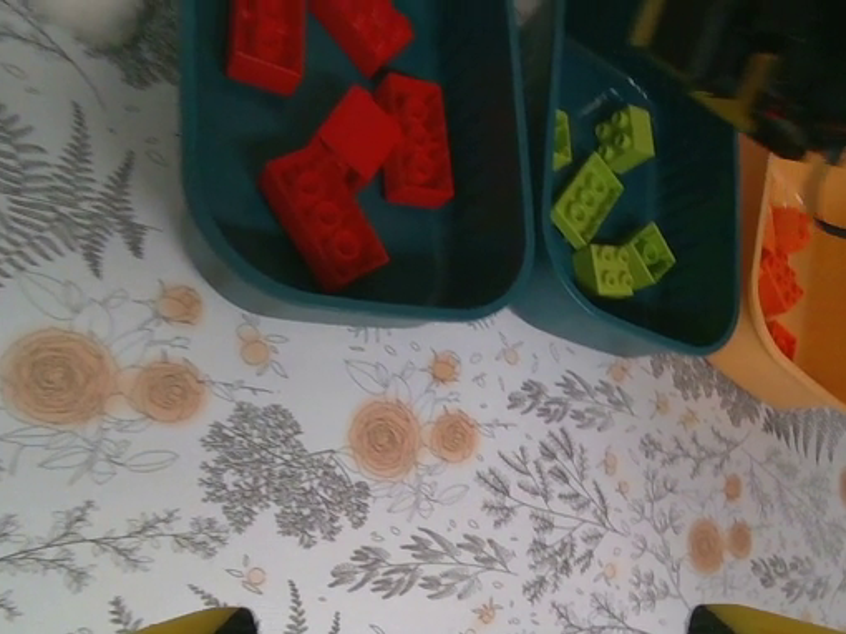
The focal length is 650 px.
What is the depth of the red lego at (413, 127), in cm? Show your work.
Actual span ≈ 7.0 cm
Opposite edges: (408, 77), (421, 205)
Span in pixels = √((421 - 408)² + (205 - 77)²) = 129 px
Distance from the camera = focal length · actual span / span in pixels = 650 · 7.0 / 129 = 35.3 cm
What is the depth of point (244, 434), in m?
0.29
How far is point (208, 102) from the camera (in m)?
0.30
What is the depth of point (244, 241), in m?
0.30
